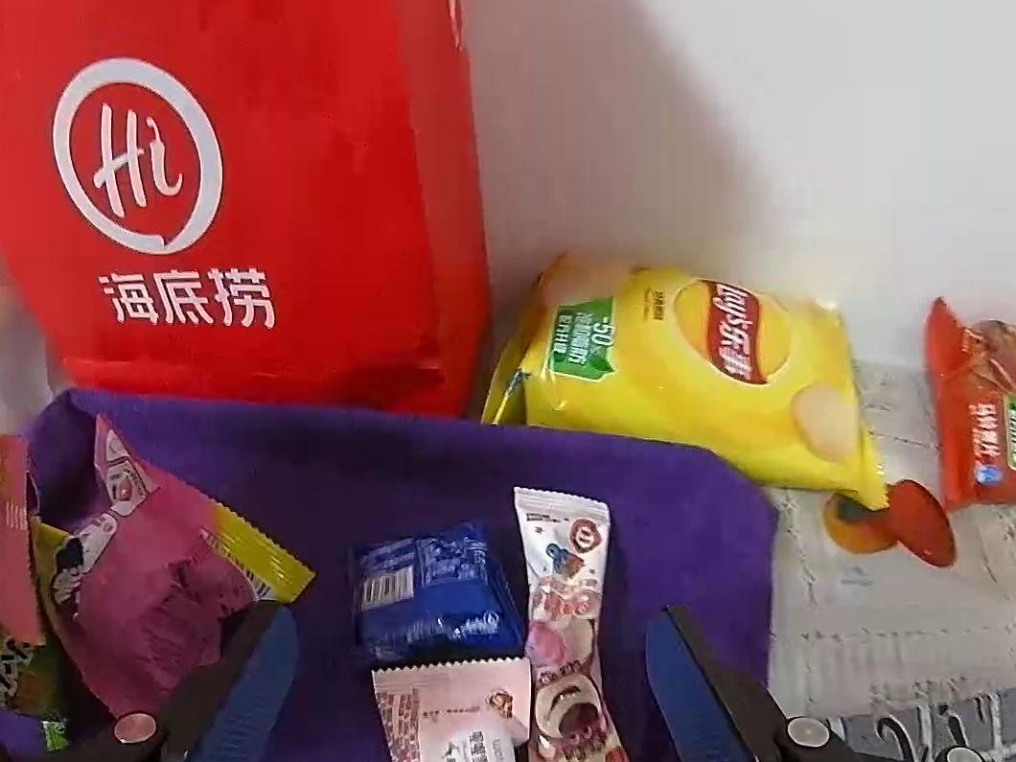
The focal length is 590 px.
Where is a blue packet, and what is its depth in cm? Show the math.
Location: (432, 592)
Edge pixels: (353, 605), (510, 589)
Size in the image = √((510 − 353)² + (605 − 589)²) = 158 px
Real size ≈ 5.7 cm
Depth = focal length × real size ÷ size in the image = 590 × 5.7 ÷ 158 = 21.3 cm
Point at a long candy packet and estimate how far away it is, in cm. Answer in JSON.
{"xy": [571, 659], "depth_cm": 17.9}
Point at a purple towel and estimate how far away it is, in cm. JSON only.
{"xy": [365, 458], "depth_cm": 24.3}
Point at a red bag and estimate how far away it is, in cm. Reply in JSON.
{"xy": [231, 142], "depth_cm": 16.0}
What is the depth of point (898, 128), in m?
0.201
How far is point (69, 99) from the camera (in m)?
0.148
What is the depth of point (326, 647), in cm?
20.3
